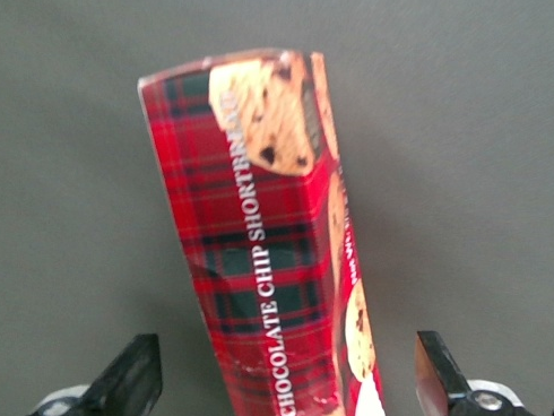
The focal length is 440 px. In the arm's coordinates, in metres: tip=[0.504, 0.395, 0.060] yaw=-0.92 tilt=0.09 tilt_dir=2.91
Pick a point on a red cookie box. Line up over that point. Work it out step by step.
Red cookie box: at (275, 256)
Where the gripper would land: (283, 333)
Offset right in the image ~ 0.002 m
Offset up in the image ~ 0.040 m
Image right, in the arm's axes = (cos(yaw), sin(yaw)) = (cos(-0.92), sin(-0.92)) = (0.606, -0.796)
Image up, in the arm's axes = (-sin(yaw), cos(yaw)) = (0.796, 0.606)
Move = offset right * image right + offset up * image up = 0.002 * (0.606, -0.796) + 0.040 * (0.796, 0.606) = (0.033, 0.023) m
Goal = tip + move = (0.504, 0.395) + (0.033, 0.023) = (0.537, 0.418) m
Length of the move = sqrt(0.033**2 + 0.023**2) = 0.040 m
Lined up already (within 0.02 m)? 0.040 >= 0.02, so no
